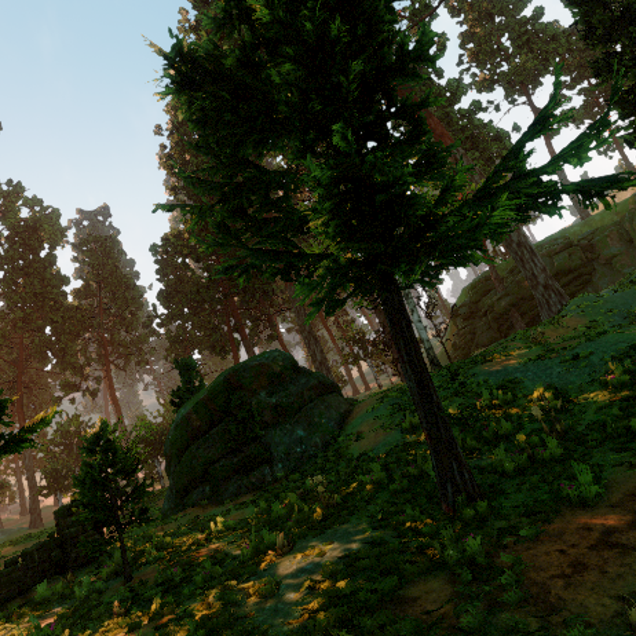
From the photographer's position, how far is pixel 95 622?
783 centimetres

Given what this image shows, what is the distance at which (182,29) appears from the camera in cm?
4104

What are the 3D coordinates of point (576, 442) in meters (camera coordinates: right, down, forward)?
(5.00, 2.40, 9.21)

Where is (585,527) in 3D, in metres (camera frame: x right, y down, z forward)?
(3.33, 2.61, 5.99)

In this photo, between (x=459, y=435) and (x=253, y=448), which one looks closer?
(x=459, y=435)

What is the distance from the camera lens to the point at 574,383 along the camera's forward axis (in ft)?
39.9

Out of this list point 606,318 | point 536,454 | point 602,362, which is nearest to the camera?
point 536,454

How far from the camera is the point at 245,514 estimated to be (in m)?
13.4

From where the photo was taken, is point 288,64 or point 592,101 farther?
point 592,101

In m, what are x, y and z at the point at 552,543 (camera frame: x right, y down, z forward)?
(2.81, 2.71, 5.76)

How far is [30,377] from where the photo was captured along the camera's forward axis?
5254 cm

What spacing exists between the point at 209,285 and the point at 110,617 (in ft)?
108

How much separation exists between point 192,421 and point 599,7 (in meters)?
25.4

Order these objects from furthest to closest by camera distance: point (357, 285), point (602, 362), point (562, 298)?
point (562, 298), point (602, 362), point (357, 285)

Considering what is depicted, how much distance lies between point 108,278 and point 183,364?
3184cm

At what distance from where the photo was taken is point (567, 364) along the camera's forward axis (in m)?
13.3

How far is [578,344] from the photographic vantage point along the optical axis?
14.5m

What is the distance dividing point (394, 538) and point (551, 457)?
3685mm

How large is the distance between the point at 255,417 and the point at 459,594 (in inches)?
520

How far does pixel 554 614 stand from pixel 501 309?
38582mm

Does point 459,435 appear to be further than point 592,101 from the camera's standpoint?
No

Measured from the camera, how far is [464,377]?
53.1 ft

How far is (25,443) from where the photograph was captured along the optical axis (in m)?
4.35
